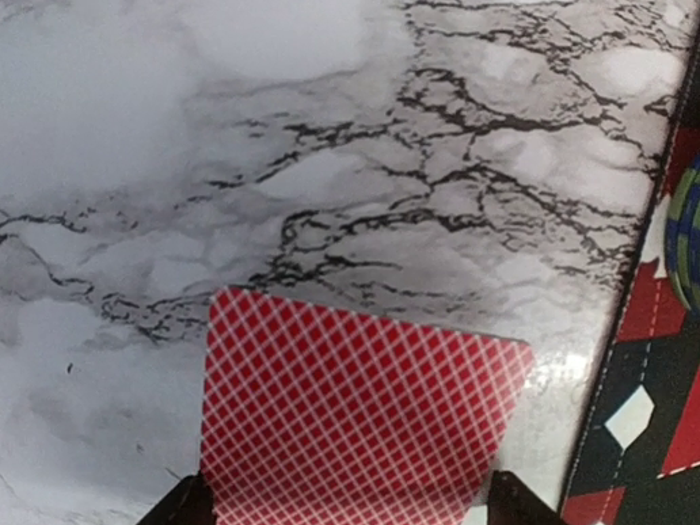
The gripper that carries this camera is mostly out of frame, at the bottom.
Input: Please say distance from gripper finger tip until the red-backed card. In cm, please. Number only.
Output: 2.1
